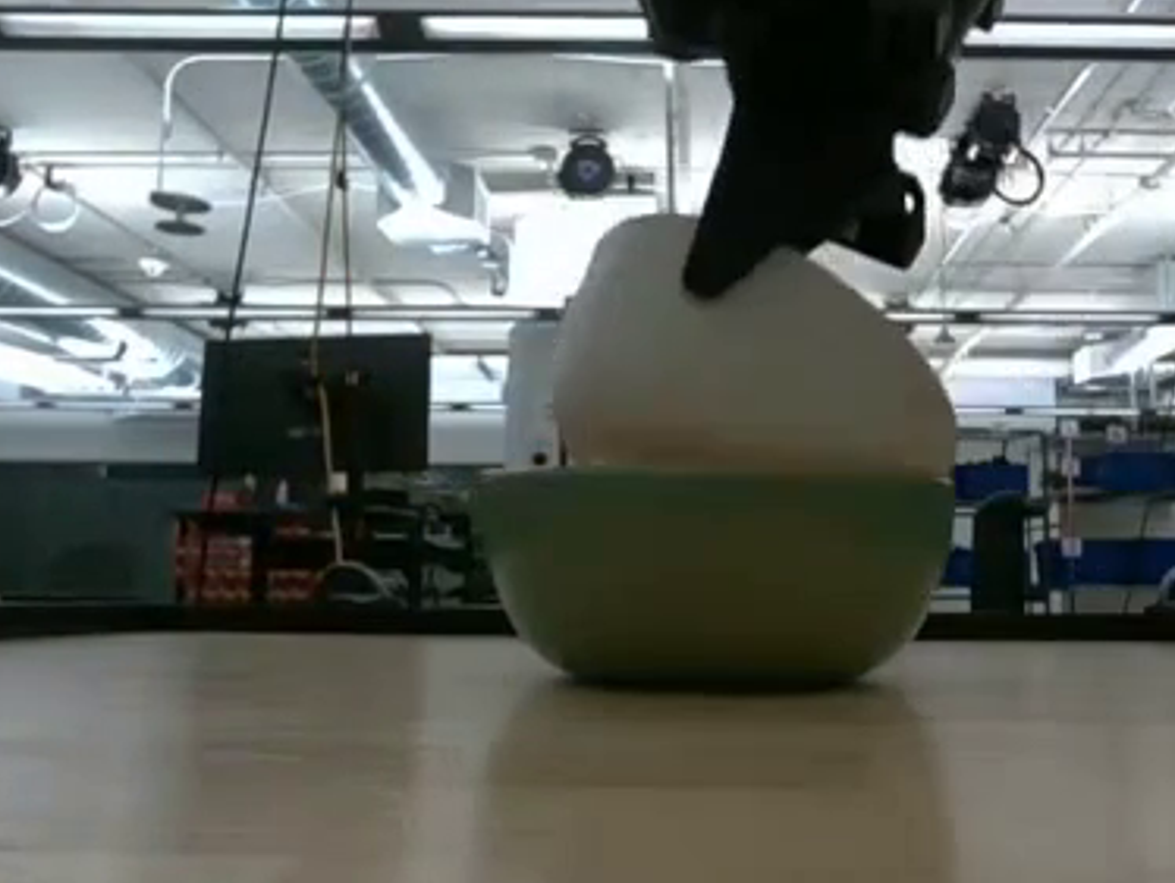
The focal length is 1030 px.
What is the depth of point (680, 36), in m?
0.36
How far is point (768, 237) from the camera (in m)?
0.30
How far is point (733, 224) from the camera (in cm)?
30.2
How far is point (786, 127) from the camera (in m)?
0.30
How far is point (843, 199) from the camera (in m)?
0.32
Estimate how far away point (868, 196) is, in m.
0.32
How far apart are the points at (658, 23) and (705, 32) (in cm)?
1.7
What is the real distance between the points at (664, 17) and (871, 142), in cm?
10.1
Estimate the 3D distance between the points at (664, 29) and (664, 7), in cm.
1.1
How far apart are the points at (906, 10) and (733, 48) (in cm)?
5.1
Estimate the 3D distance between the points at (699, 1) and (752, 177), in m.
0.08
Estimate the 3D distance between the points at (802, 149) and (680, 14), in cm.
9.1
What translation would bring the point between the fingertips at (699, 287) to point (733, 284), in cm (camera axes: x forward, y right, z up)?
0.2, 1.0, 0.1
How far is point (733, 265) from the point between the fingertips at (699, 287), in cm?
1.3
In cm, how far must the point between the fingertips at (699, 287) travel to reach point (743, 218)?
2.4
